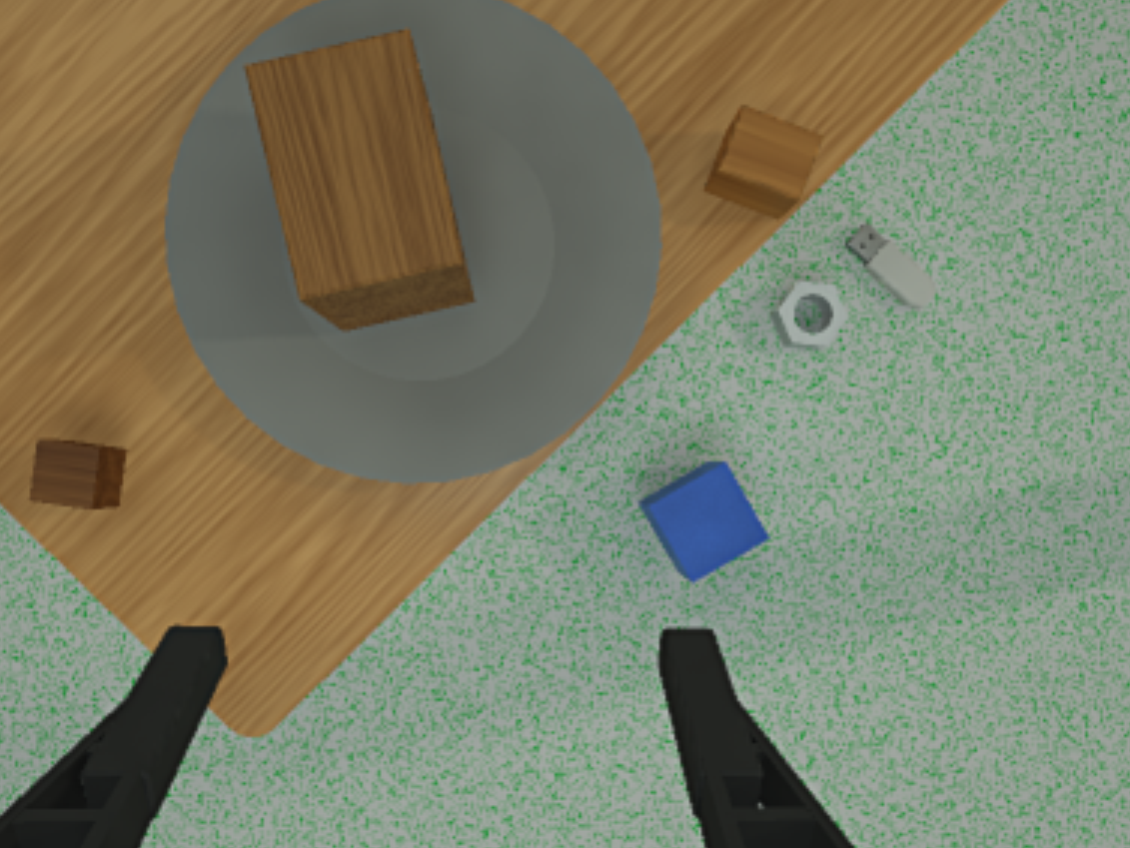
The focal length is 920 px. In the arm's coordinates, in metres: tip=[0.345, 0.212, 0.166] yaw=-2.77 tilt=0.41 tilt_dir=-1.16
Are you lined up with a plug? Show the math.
Plug: pixel (891, 268)
Spot straight below the gripper: (494, 529)
Offset right in the image ~ 0.167 m
Offset up in the image ~ 0.113 m
Image right, in the arm's axes = (cos(yaw), sin(yaw)) = (cos(-2.77), sin(-2.77)) = (-0.932, -0.363)
Image up, in the arm's axes = (-sin(yaw), cos(yaw)) = (0.363, -0.932)
Move = offset right * image right + offset up * image up = 0.167 * (-0.932, -0.363) + 0.113 * (0.363, -0.932) = (-0.115, -0.166) m
New position = tip + move = (0.345, 0.212) + (-0.115, -0.166) = (0.230, 0.046) m
Distance to move = sqrt((-0.115)**2 + (-0.166)**2) = 0.202 m
Lined up (within 0.02 m)? 0.202 >= 0.02, so no
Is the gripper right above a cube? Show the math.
Cube: pixel (702, 519)
Spot straight below the gripper: (494, 529)
Offset right in the image ~ 0.083 m
Offset up in the image ~ 0.007 m
Image right, in the arm's axes = (cos(yaw), sin(yaw)) = (cos(-2.77), sin(-2.77)) = (-0.932, -0.363)
Image up, in the arm's axes = (-sin(yaw), cos(yaw)) = (0.363, -0.932)
Move = offset right * image right + offset up * image up = 0.083 * (-0.932, -0.363) + 0.007 * (0.363, -0.932) = (-0.075, -0.037) m
New position = tip + move = (0.345, 0.212) + (-0.075, -0.037) = (0.270, 0.175) m
Distance to move = sqrt((-0.075)**2 + (-0.037)**2) = 0.084 m
Lined up (within 0.02 m)? 0.084 >= 0.02, so no
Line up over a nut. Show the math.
Nut: pixel (828, 316)
Spot straight below the gripper: (494, 529)
Offset right in the image ~ 0.141 m
Offset up in the image ~ 0.092 m
Image right, in the arm's axes = (cos(yaw), sin(yaw)) = (cos(-2.77), sin(-2.77)) = (-0.932, -0.363)
Image up, in the arm's axes = (-sin(yaw), cos(yaw)) = (0.363, -0.932)
Move = offset right * image right + offset up * image up = 0.141 * (-0.932, -0.363) + 0.092 * (0.363, -0.932) = (-0.098, -0.137) m
New position = tip + move = (0.345, 0.212) + (-0.098, -0.137) = (0.247, 0.075) m
Distance to move = sqrt((-0.098)**2 + (-0.137)**2) = 0.168 m
Lined up before the move (within 0.02 m)? 0.168 >= 0.02, so no
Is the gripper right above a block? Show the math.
Block: pixel (361, 181)
Spot straight below the gripper: (494, 529)
Offset right in the image ~ -0.043 m
Offset up in the image ~ 0.123 m
Image right, in the arm's axes = (cos(yaw), sin(yaw)) = (cos(-2.77), sin(-2.77)) = (-0.932, -0.363)
Image up, in the arm's axes = (-sin(yaw), cos(yaw)) = (0.363, -0.932)
Move = offset right * image right + offset up * image up = -0.043 * (-0.932, -0.363) + 0.123 * (0.363, -0.932) = (0.085, -0.099) m
New position = tip + move = (0.345, 0.212) + (0.085, -0.099) = (0.430, 0.113) m
Distance to move = sqrt(0.085**2 + (-0.099)**2) = 0.130 m
Lined up (within 0.02 m)? 0.130 >= 0.02, so no
